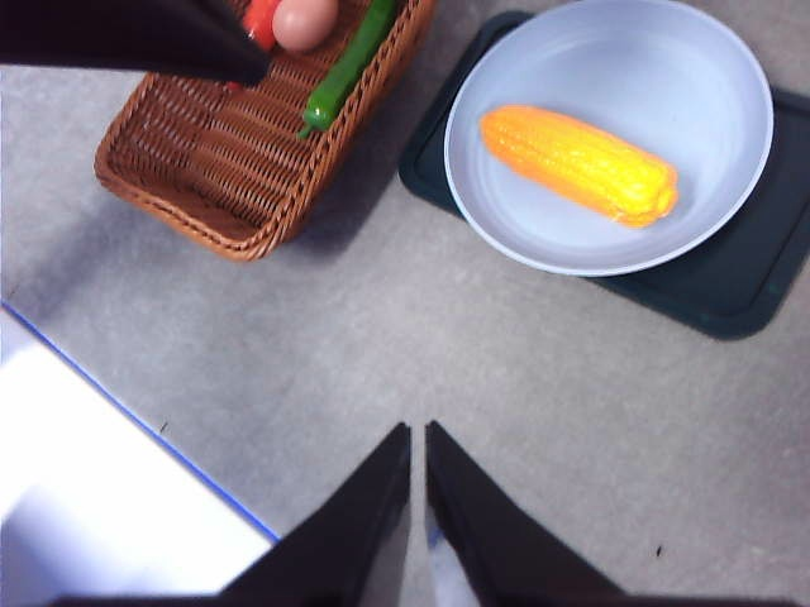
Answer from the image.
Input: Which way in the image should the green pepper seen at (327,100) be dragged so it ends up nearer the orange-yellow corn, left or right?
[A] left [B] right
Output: B
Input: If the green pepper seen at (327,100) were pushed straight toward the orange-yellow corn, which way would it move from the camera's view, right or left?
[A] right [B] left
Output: A
